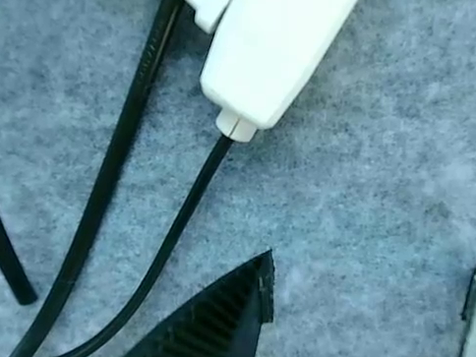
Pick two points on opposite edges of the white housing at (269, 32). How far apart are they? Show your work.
Real span ≈ 2.1 cm
Endpoints: (227, 6), (319, 63)
Span in pixels = sqrt((319 - 227)^2 + (63 - 6)^2) = 108 px
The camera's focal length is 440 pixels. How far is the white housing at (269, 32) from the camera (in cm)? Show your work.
Distance = focal length * real span / span in pixels = 440 * 2.1 / 108 = 8.6 cm
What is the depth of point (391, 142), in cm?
11.7
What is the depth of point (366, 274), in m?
0.124
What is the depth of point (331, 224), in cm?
12.2
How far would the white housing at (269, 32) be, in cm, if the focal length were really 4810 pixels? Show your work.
Distance = focal length * real span / span in pixels = 4810 * 2.1 / 108 = 93.5 cm
